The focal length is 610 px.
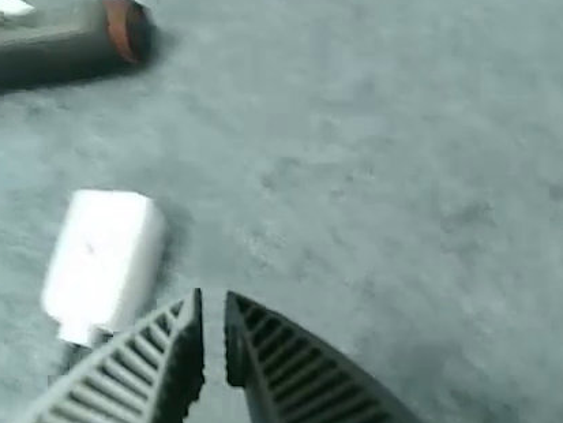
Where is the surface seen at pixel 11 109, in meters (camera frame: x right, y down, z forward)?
(-0.136, -0.051, 0.305)

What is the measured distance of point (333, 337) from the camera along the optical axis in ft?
0.68

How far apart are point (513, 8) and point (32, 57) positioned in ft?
0.73

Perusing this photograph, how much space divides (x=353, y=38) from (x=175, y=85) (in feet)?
0.29

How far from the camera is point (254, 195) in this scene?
24.6 centimetres

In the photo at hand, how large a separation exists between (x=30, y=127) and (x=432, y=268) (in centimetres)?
20.1

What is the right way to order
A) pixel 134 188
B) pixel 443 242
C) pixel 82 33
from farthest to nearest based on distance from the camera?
pixel 82 33 → pixel 134 188 → pixel 443 242

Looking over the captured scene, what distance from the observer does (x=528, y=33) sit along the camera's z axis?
26.6 centimetres

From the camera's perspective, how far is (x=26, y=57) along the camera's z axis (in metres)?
0.29

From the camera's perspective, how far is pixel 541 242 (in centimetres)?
21.1

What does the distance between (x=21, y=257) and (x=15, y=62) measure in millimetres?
100

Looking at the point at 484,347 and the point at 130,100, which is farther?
the point at 130,100

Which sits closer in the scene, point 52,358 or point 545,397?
point 545,397

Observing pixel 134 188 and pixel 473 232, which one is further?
pixel 134 188

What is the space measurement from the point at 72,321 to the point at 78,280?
0.047 ft

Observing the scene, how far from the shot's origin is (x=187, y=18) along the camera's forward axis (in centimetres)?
32.1

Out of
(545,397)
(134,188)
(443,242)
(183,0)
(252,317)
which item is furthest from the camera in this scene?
(183,0)

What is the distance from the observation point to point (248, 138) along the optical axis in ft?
0.87

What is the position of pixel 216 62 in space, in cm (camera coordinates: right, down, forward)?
(-3.2, -7.3, 29.7)

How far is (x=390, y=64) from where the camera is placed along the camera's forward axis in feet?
0.89

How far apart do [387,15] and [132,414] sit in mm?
245

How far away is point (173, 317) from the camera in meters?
0.12

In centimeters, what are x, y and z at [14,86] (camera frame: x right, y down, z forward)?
(-13.4, -6.3, 30.6)
